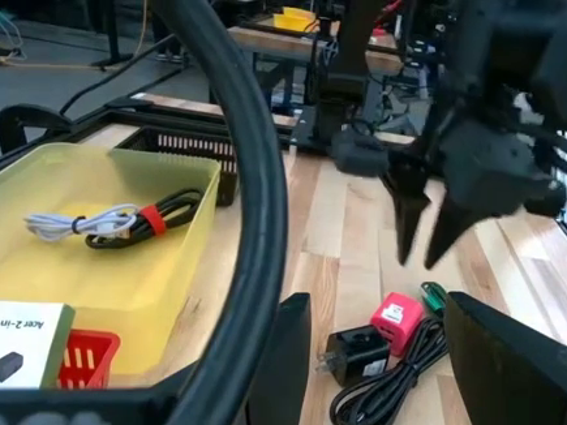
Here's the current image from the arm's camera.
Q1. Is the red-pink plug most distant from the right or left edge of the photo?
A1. Left.

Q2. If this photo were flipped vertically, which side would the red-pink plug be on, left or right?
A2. Right.

